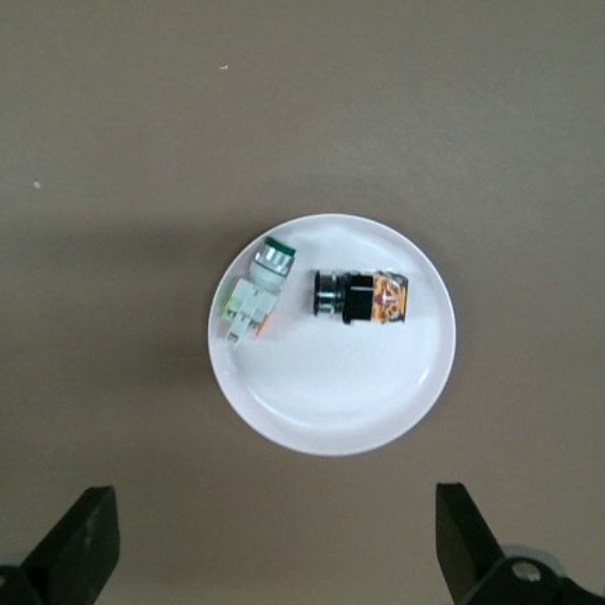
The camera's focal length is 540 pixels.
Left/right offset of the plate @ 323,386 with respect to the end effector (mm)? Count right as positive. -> +22
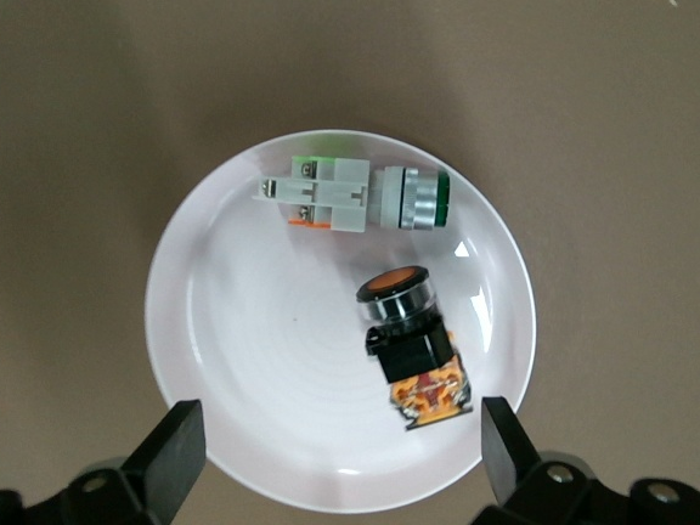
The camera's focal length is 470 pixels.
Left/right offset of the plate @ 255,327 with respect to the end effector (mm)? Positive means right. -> -48
